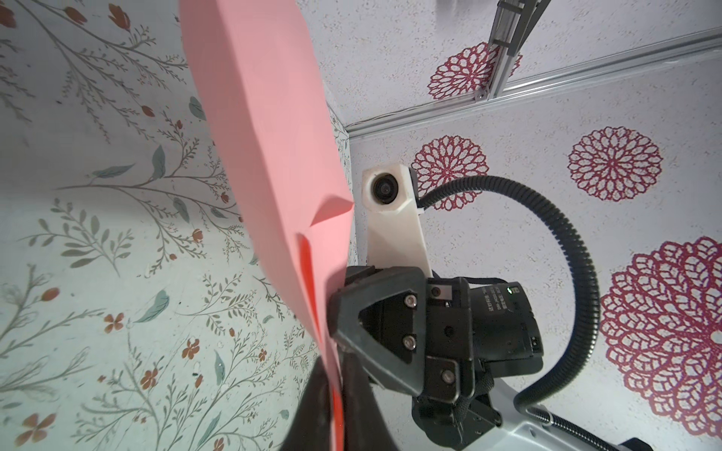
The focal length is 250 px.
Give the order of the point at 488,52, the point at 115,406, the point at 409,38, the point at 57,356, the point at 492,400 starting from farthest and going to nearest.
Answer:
the point at 488,52 → the point at 409,38 → the point at 492,400 → the point at 115,406 → the point at 57,356

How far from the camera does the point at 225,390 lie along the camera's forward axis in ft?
0.82

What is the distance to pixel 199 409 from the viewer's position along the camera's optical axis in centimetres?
22.3

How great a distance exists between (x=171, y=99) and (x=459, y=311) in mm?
286

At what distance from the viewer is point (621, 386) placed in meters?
0.57

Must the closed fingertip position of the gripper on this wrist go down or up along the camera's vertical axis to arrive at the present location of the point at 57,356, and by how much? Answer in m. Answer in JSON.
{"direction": "down", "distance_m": 0.021}

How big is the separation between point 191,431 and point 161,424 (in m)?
0.03

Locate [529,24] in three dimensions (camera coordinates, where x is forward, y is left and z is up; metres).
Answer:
(0.372, -0.281, 0.275)

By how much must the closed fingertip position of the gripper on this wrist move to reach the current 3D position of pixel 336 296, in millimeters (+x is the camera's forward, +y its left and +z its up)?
(9, 1, 23)

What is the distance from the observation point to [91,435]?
15.5 centimetres

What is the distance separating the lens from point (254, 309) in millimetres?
305

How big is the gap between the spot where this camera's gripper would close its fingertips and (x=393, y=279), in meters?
0.06

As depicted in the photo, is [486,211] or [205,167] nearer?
[205,167]

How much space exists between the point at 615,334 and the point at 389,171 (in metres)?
0.77

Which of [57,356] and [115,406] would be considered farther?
[115,406]

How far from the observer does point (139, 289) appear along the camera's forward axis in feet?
0.62

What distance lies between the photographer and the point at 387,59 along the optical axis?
56.0 centimetres

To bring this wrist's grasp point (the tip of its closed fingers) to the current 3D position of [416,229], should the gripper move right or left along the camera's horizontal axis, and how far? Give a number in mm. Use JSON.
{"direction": "right", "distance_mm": 56}

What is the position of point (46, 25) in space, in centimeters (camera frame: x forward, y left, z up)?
(15.5, 18.1, 11.5)

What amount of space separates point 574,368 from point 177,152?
323mm

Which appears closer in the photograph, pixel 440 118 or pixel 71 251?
pixel 71 251

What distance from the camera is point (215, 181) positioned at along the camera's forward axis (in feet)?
0.88

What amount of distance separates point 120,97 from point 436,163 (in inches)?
28.39

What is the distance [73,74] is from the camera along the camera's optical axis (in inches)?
6.49

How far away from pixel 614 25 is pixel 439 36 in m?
0.36

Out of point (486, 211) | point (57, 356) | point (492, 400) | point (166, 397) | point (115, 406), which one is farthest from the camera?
point (486, 211)

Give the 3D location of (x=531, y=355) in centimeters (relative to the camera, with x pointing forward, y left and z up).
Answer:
(19.0, -14.5, -9.4)
